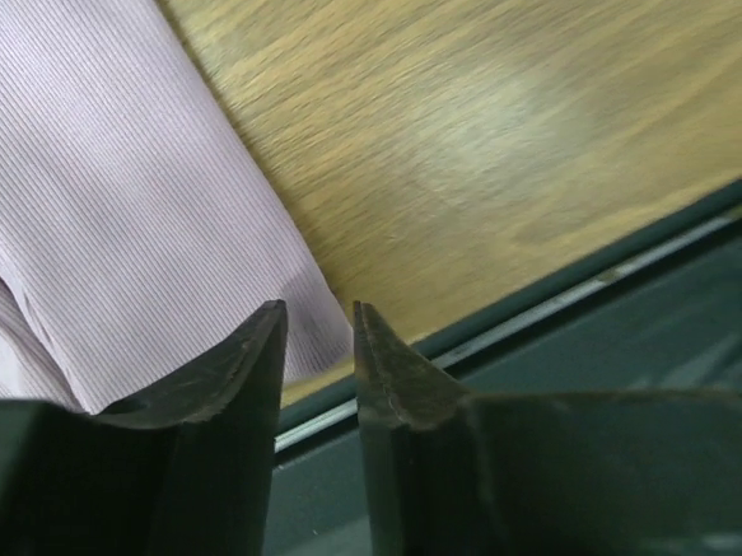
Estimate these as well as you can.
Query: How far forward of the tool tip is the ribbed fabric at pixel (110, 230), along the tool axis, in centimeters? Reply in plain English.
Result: 2.2 cm in the pointing direction.
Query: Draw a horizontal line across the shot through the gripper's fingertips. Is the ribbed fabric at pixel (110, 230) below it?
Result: No.
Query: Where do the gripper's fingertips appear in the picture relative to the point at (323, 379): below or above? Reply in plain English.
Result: In the picture, the gripper's fingertips are above the point at (323, 379).
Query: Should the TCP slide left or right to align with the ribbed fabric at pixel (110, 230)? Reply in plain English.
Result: It's left for the ribbed fabric at pixel (110, 230).
